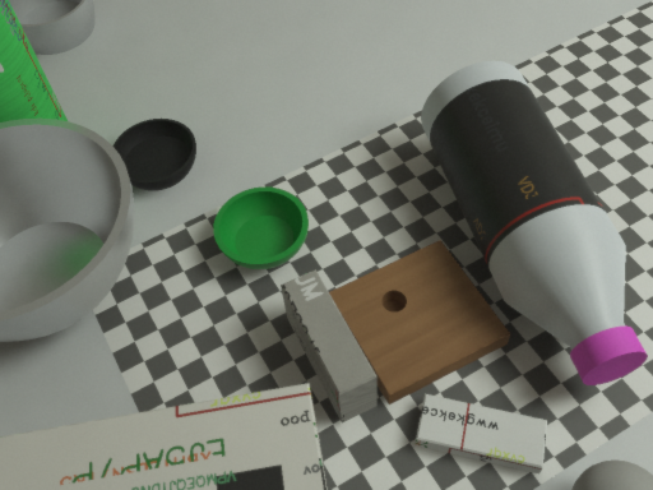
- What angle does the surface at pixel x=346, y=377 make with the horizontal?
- Approximately 0 deg.
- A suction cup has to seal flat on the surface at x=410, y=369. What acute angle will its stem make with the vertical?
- Approximately 0 deg.
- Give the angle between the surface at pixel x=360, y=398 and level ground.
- Approximately 90 deg.
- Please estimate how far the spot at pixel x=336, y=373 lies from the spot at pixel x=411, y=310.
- Approximately 62mm.
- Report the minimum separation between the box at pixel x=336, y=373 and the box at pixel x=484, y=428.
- Approximately 21mm.
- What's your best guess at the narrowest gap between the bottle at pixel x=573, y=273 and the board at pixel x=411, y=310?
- Approximately 8mm.
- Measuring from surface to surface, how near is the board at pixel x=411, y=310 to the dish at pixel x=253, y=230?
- Approximately 29mm.
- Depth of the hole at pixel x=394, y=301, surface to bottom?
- Approximately 11mm.
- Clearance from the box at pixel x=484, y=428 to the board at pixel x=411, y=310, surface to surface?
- Approximately 6mm.
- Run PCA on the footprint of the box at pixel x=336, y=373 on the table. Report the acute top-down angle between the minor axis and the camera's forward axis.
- Approximately 64 deg.
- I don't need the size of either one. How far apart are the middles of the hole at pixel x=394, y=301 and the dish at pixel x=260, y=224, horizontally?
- Approximately 85mm.
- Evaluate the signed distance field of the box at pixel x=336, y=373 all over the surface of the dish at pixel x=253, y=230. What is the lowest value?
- Approximately 25mm.
